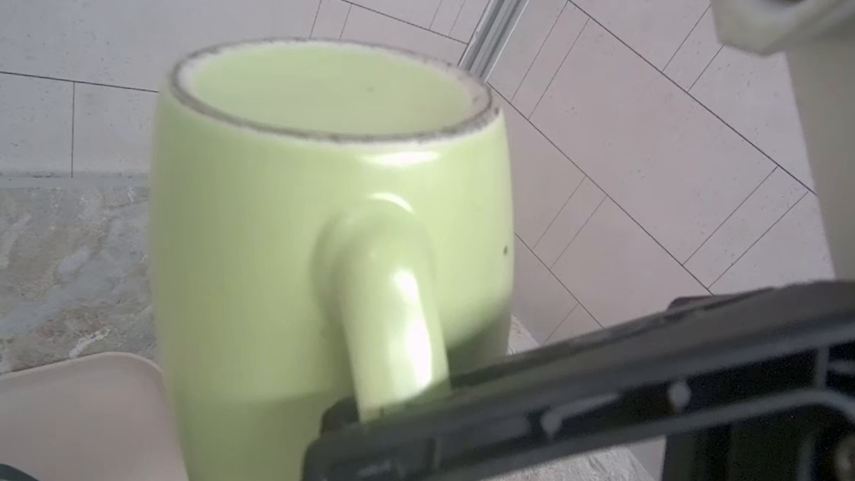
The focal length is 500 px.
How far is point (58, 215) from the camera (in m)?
0.409
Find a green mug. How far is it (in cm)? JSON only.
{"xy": [329, 198], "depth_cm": 6.5}
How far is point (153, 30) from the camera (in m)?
0.427
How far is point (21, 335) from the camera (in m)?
0.332
